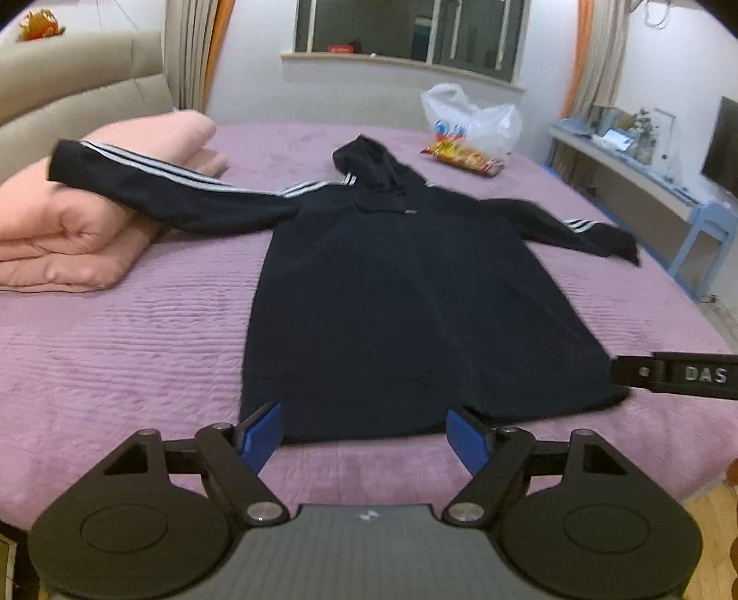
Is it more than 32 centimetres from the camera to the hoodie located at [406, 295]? yes
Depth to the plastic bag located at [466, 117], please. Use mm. 1244 millimetres
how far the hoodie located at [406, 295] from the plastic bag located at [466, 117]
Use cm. 119.7 centimetres
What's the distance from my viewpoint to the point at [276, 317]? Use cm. 43.0 centimetres
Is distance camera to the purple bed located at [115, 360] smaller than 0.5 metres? yes
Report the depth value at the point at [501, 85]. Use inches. 73.9 inches
